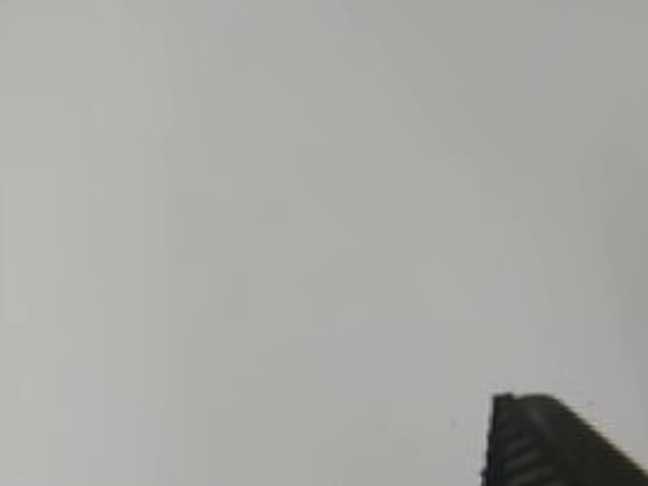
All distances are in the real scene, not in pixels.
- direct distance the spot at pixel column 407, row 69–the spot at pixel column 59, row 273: 172 mm.
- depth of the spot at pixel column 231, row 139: 452 mm.
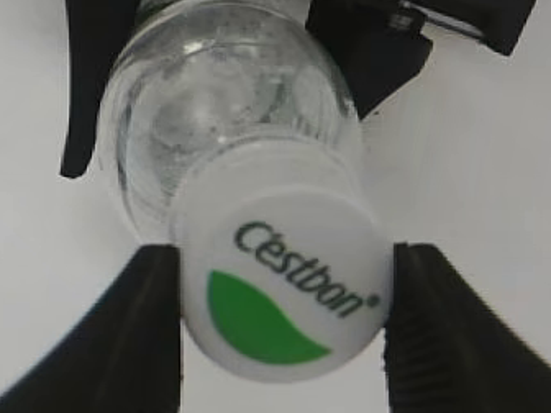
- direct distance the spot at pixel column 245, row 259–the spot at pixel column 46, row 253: 196 mm.
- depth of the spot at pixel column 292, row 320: 113 mm.
